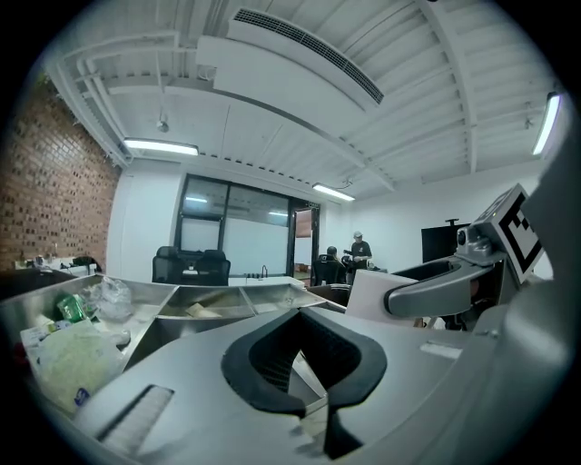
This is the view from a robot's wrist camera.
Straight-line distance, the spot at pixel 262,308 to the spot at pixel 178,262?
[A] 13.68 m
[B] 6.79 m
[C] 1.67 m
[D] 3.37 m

C

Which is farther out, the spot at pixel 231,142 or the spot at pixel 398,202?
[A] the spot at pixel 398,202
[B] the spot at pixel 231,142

A

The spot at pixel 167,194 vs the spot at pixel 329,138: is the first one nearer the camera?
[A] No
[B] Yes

A

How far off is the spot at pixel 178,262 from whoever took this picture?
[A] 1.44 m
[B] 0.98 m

A

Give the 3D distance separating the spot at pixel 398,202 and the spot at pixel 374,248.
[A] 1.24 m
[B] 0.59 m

A

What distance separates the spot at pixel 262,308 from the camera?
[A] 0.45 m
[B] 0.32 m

A

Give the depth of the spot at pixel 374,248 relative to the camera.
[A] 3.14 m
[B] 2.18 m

A

